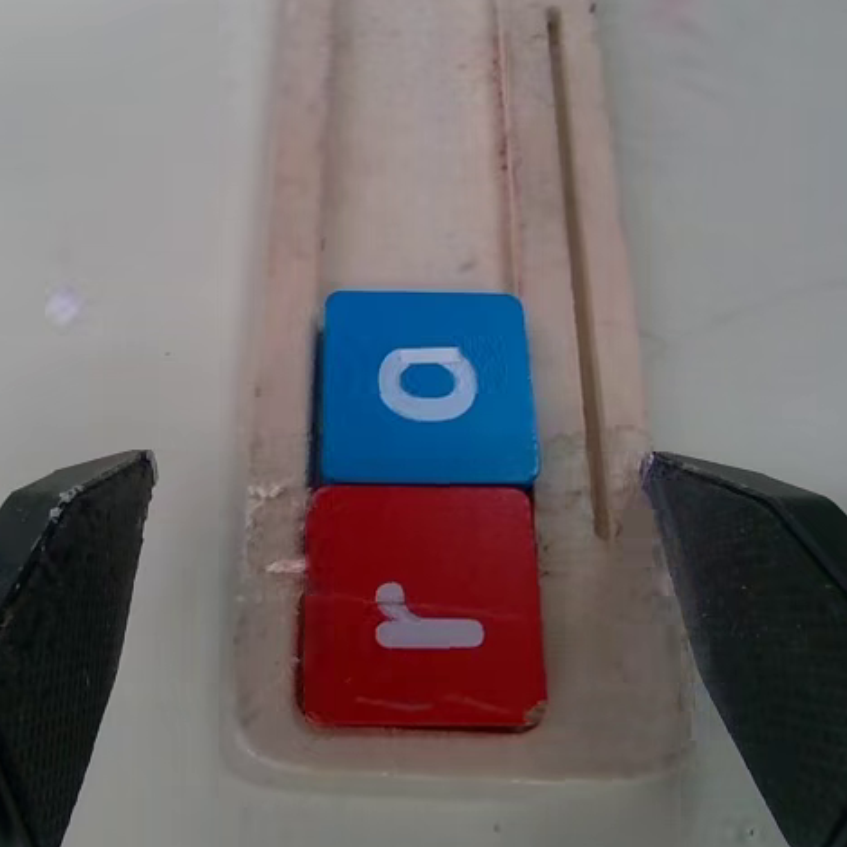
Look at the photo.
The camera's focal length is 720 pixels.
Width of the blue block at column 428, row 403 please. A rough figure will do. About 0.03m.
